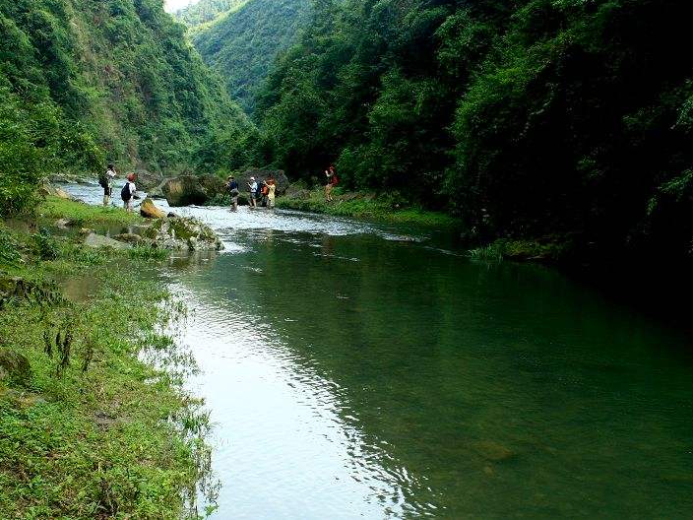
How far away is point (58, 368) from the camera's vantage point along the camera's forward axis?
7.42 metres

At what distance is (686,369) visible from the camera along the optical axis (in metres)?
10.1

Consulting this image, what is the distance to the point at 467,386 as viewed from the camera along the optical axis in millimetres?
8874

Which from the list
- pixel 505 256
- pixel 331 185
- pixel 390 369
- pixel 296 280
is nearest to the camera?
pixel 390 369

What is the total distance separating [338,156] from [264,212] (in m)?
16.2

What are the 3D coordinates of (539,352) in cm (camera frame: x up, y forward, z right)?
(-151, 1078, 316)

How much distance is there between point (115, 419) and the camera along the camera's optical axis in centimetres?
670

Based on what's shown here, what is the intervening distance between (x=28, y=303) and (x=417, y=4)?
40483 mm

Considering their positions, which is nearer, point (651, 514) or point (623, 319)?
point (651, 514)

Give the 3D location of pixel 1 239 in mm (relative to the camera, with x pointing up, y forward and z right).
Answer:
(252, 8040, -4301)

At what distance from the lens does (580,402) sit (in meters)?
8.48

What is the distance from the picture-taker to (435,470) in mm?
6326

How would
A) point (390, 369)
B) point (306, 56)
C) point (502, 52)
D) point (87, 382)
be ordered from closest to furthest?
point (87, 382)
point (390, 369)
point (502, 52)
point (306, 56)

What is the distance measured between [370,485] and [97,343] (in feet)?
15.6

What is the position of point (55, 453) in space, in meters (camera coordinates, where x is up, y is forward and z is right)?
(-1.67, 5.58, -2.51)

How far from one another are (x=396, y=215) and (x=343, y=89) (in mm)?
20447

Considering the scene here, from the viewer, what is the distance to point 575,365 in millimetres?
10110

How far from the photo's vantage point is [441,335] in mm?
11634

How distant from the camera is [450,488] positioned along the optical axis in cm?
596

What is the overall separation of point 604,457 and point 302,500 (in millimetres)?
3257

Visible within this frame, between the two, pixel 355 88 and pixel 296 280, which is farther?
pixel 355 88

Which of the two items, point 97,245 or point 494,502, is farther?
point 97,245

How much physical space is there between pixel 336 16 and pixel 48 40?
30.9 metres
